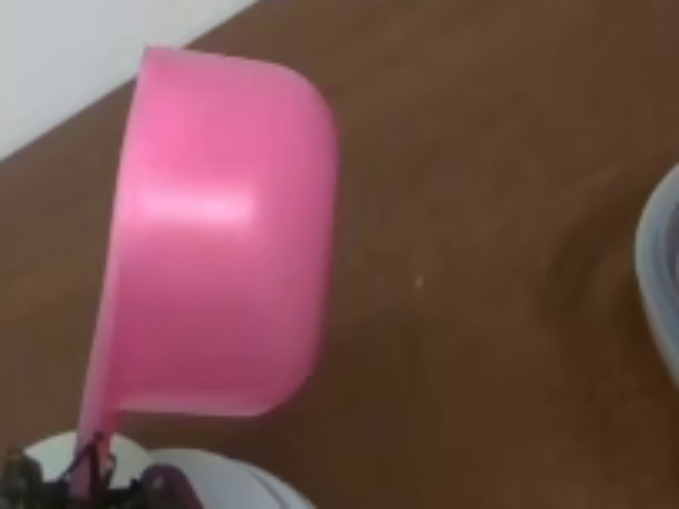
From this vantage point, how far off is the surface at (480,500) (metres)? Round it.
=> 0.40
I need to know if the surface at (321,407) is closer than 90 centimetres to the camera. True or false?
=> true
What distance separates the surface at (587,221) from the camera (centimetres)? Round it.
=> 44
